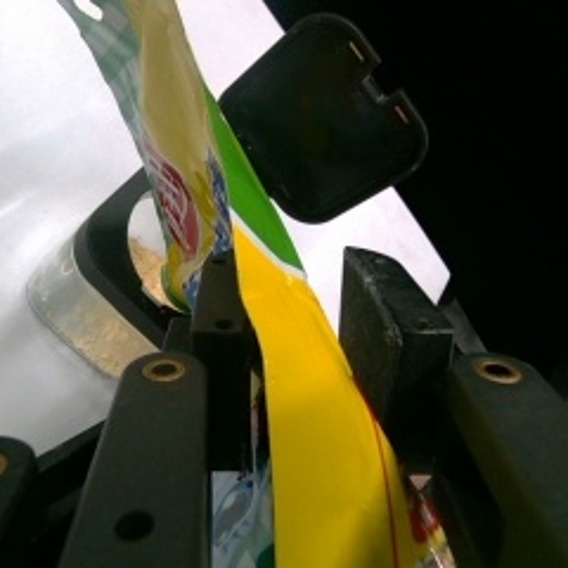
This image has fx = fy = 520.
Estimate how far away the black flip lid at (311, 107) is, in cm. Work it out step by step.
Real size ≈ 7.1 cm
Opposite edges: (270, 50), (372, 192)
Apparent size = √((372 - 270)² + (192 - 50)²) = 175 px
Distance = focal length × real size / apparent size = 520 × 7.1 / 175 = 21.1 cm
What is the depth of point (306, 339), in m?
0.086
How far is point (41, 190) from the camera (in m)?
0.266
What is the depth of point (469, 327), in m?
1.490
